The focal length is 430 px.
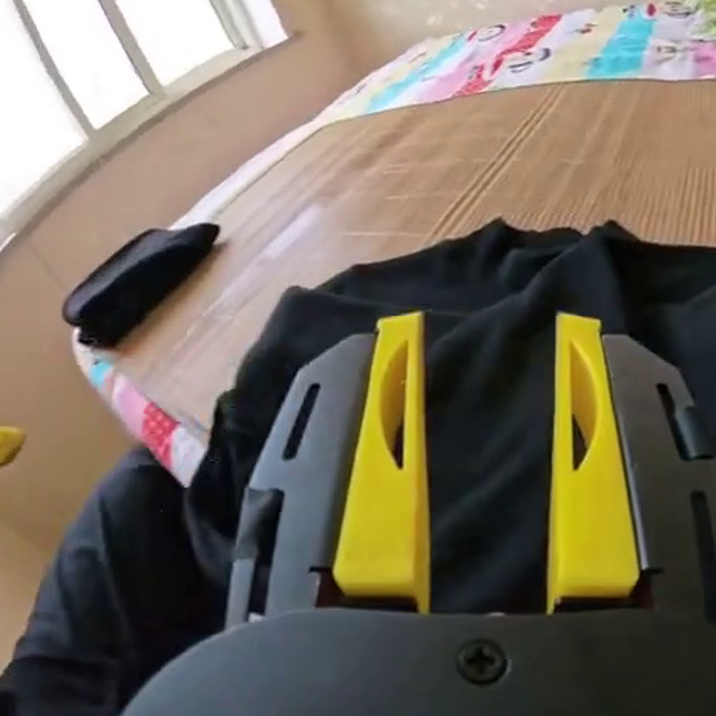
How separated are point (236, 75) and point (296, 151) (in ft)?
2.627

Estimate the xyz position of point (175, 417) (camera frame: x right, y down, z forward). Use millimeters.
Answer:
(-200, 64, 461)

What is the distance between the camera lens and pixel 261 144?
1545mm

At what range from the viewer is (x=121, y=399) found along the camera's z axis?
0.600 m

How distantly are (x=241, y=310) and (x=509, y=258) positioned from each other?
0.341m

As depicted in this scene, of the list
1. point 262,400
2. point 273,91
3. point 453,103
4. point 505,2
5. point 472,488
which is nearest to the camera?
point 472,488

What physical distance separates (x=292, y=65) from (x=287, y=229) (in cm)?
131.9

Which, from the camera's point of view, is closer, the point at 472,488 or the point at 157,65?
the point at 472,488

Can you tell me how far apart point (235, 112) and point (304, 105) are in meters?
0.294

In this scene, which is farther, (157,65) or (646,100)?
(157,65)

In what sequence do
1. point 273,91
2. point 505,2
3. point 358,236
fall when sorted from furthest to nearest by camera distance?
point 273,91, point 505,2, point 358,236

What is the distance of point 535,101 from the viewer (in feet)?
1.917

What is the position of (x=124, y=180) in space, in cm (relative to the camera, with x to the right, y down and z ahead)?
(-81.1, -56.1, 131.6)

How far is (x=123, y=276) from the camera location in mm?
685

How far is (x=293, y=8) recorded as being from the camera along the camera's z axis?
1449 millimetres

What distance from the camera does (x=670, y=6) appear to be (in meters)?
0.710

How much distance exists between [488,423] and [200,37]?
1954mm

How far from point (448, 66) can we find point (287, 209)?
2.225ft

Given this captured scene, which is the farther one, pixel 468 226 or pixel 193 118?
pixel 193 118

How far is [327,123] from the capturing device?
1.032m

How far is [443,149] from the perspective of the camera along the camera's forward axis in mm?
590

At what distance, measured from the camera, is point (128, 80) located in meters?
1.341

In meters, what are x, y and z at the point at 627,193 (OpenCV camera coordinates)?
(0.253, -0.160, 0.339)
